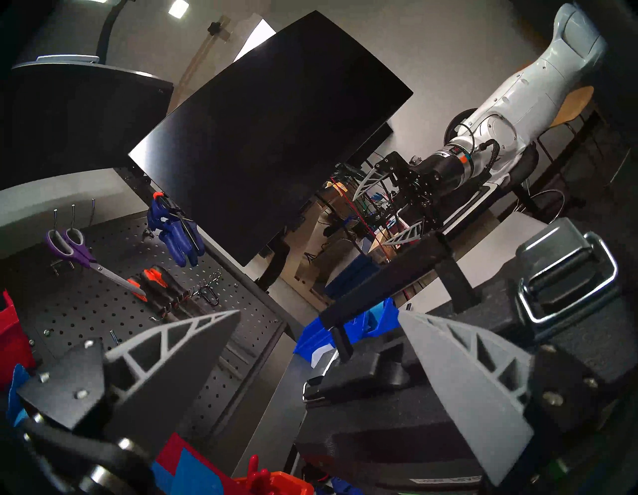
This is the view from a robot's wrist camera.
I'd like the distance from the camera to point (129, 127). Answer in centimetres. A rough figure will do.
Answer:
57
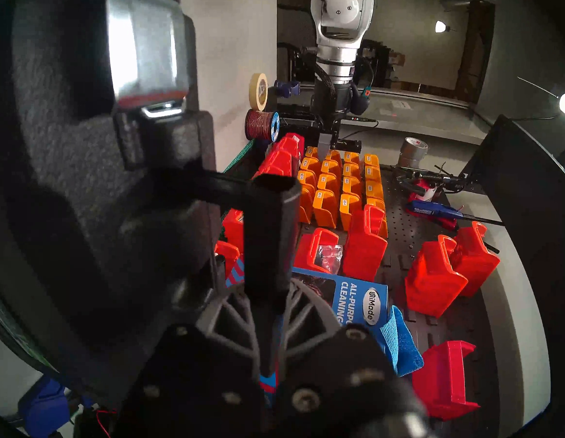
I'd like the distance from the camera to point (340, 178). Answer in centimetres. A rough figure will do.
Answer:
88
